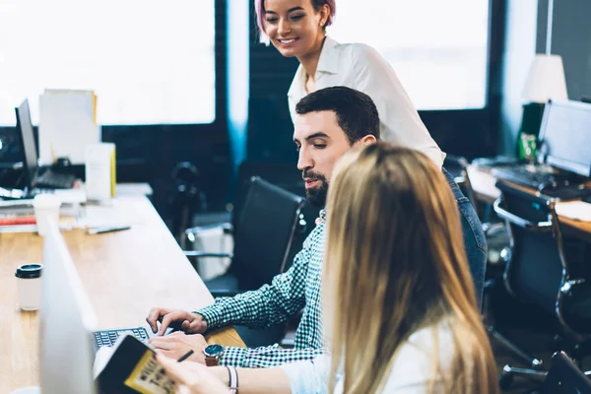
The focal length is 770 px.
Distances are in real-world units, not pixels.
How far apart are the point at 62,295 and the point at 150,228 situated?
2.08 meters

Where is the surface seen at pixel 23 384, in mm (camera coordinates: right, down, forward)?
(-576, 397, 1621)

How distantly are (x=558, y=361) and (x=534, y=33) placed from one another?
4423mm

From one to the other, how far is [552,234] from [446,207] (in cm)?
210

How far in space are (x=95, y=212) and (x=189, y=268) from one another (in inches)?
37.9

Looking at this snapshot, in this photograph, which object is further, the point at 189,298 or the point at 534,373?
the point at 534,373

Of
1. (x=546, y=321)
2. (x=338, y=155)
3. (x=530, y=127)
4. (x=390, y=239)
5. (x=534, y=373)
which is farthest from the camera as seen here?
(x=530, y=127)

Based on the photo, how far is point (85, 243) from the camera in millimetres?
2805

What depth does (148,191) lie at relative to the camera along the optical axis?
12.7 ft

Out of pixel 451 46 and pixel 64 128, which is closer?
pixel 64 128

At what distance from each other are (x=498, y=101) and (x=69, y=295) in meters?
5.26

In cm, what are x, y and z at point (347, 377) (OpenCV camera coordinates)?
(8, 29, 122)

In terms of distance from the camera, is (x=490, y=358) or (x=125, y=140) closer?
(x=490, y=358)

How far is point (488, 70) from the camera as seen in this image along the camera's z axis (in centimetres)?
585

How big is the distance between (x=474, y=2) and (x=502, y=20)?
26 cm

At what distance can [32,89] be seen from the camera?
16.4 feet

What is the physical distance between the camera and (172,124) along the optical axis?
5277mm

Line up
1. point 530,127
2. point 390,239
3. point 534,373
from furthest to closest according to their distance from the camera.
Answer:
1. point 530,127
2. point 534,373
3. point 390,239

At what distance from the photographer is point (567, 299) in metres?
3.02

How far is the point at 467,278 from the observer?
120cm

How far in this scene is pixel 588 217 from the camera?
3.40m

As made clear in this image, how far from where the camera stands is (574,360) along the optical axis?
3246mm

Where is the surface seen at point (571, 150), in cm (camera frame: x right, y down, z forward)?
(149, -25, 413)
